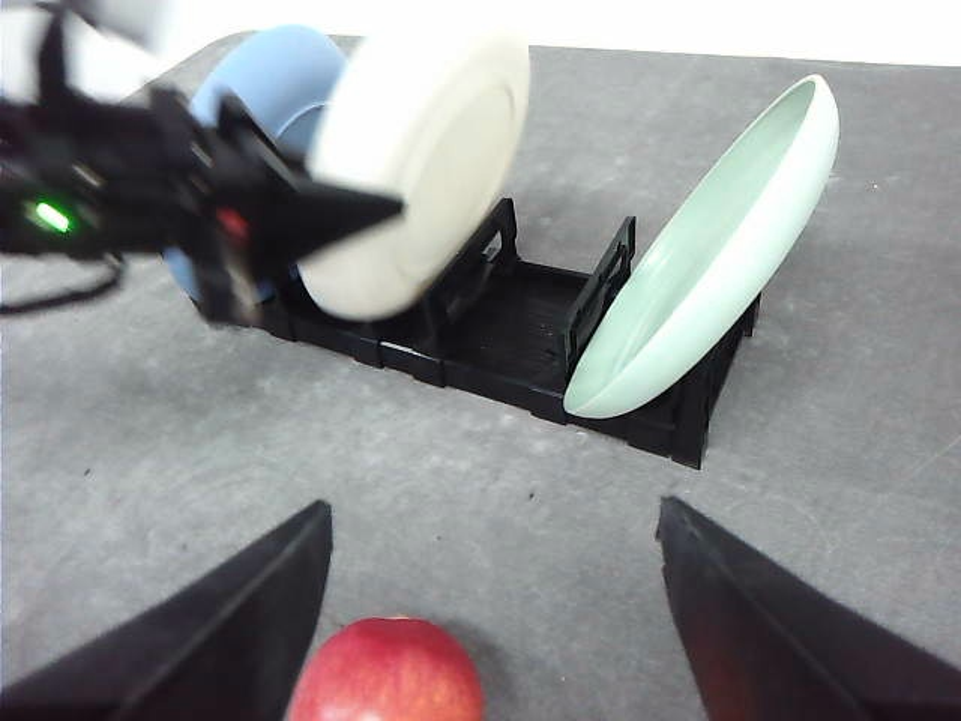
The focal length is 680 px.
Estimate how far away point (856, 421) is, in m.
0.376
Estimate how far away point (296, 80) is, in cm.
40.8
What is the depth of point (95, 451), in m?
0.461
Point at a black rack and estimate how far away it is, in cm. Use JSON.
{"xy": [502, 329], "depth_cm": 46.8}
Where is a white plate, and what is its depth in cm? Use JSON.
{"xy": [723, 247], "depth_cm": 25.6}
